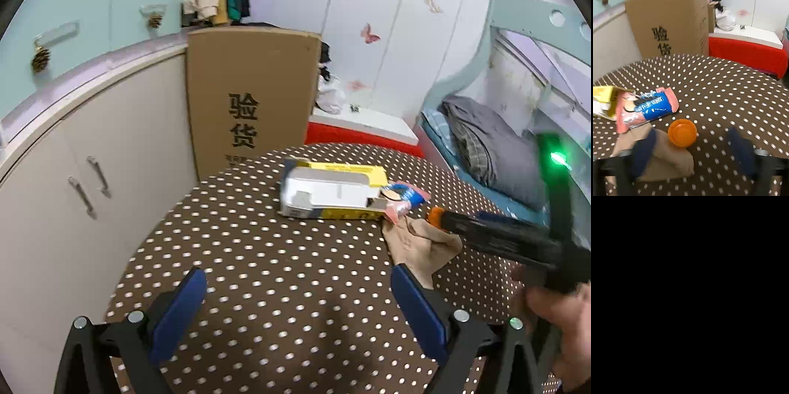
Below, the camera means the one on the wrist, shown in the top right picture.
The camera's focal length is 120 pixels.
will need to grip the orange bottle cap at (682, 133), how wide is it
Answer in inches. 1.2 in
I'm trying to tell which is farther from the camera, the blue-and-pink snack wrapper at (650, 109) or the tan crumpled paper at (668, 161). The blue-and-pink snack wrapper
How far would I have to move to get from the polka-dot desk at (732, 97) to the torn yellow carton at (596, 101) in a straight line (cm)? 17.7 cm
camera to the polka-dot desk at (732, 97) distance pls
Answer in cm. 15.3 cm
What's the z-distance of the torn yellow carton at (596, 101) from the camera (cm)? 12.1 cm
